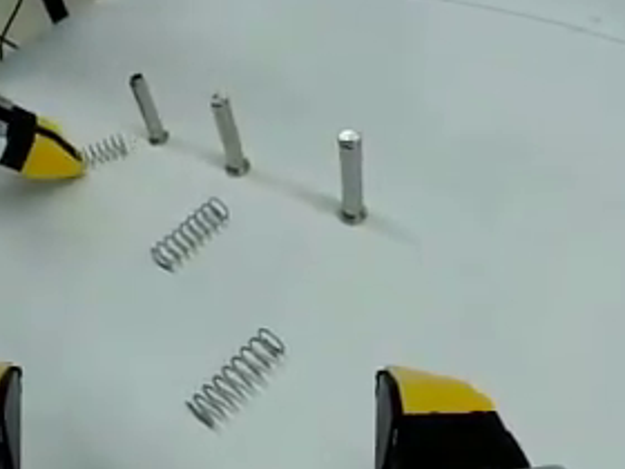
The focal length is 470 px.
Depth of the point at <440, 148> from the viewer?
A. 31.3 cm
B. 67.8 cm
A
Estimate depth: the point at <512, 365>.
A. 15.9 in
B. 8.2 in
B
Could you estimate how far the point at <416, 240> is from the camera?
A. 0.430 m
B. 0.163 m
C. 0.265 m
C
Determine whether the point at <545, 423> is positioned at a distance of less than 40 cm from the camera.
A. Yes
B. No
A
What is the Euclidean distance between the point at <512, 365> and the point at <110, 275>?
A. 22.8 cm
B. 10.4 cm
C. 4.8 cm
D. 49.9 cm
A
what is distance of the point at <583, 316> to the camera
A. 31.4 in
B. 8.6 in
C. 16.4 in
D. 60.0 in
B
